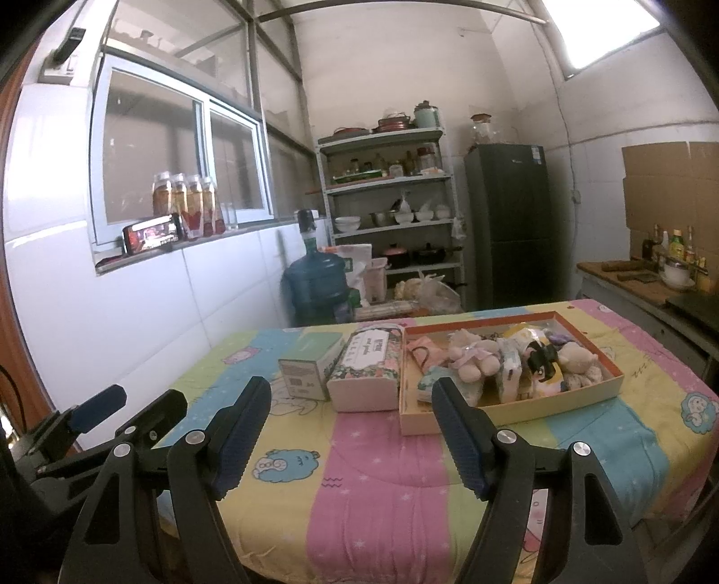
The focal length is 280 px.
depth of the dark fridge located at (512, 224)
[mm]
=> 1668
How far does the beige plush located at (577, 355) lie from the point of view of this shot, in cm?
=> 25.1
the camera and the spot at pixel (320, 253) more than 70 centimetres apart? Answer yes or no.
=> yes
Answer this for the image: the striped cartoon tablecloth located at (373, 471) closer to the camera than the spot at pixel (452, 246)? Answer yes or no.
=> yes
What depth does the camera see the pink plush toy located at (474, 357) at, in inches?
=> 11.8
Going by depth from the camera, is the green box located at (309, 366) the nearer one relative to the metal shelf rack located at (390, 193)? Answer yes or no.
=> yes
